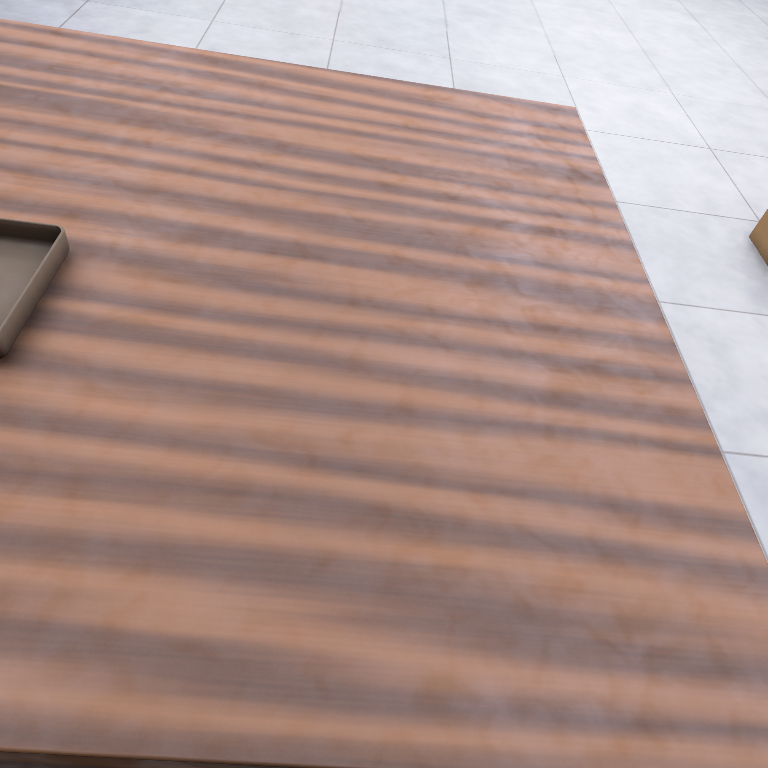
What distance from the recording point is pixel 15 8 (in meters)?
2.833

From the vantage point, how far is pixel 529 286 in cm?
63.3

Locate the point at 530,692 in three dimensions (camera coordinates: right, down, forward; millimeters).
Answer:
(87, 183, 367)

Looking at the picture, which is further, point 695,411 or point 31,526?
point 695,411

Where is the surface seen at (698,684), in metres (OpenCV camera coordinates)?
(0.195, 0.187, 0.384)

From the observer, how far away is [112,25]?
9.373ft

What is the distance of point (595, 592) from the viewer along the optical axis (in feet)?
1.365

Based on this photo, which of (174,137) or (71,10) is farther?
(71,10)

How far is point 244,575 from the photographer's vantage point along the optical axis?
15.36 inches

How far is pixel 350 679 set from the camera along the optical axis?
35.8 centimetres

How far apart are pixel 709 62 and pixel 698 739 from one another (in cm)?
433.1

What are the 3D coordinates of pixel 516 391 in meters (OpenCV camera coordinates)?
(0.114, 0.006, 0.531)

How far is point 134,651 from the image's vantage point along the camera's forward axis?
1.155ft

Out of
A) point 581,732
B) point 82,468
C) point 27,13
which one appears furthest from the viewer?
point 27,13

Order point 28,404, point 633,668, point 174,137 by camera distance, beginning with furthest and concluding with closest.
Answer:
1. point 174,137
2. point 28,404
3. point 633,668

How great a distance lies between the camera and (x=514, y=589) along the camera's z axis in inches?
16.12

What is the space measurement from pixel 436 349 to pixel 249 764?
0.345 m

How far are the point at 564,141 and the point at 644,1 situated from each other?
4.544m

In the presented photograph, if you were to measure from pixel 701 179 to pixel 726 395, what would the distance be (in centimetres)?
132.7

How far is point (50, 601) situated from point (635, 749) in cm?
35.0

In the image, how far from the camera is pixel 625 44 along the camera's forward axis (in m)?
3.702

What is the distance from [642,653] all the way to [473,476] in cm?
15.8

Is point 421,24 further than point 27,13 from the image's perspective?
Yes
